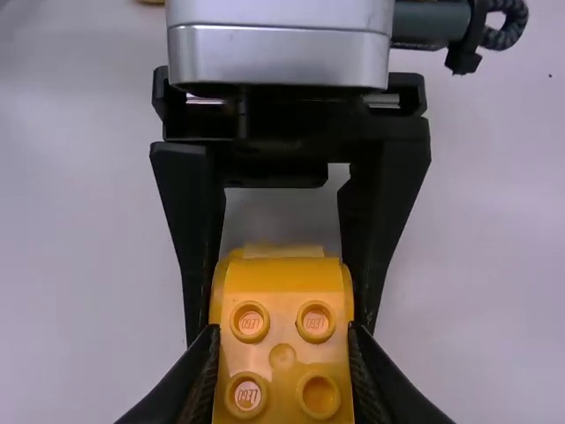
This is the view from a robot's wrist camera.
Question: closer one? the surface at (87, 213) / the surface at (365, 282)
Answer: the surface at (365, 282)

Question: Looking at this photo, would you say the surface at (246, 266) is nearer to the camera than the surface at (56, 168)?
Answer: yes

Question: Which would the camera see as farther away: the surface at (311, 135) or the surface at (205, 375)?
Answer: the surface at (311, 135)

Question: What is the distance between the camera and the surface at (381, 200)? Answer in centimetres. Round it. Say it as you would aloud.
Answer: twelve centimetres

